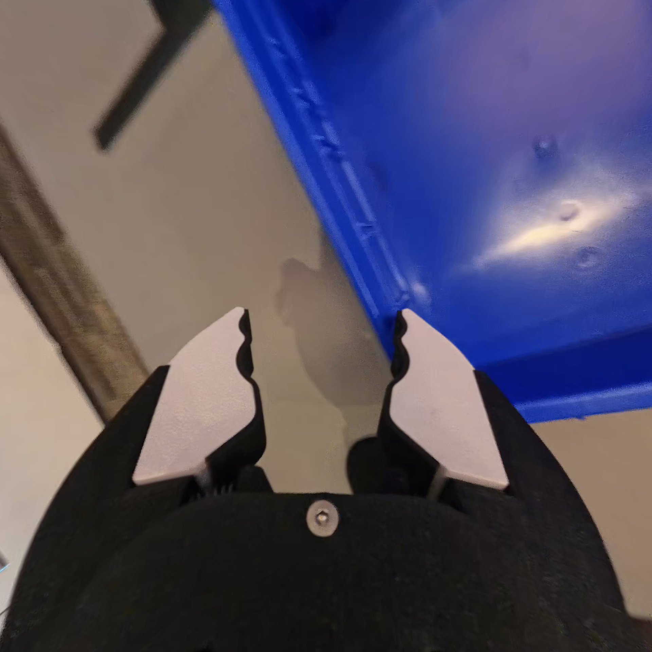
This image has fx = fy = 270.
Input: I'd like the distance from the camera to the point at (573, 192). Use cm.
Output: approximately 16.3 cm
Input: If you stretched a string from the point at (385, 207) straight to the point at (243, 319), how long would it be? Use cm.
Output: approximately 14.7 cm
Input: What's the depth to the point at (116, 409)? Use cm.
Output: approximately 203.3 cm
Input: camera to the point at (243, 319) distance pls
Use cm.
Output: approximately 11.7 cm
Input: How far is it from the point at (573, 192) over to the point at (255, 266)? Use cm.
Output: approximately 24.1 cm
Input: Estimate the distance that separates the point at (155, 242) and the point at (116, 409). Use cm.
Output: approximately 231.3 cm
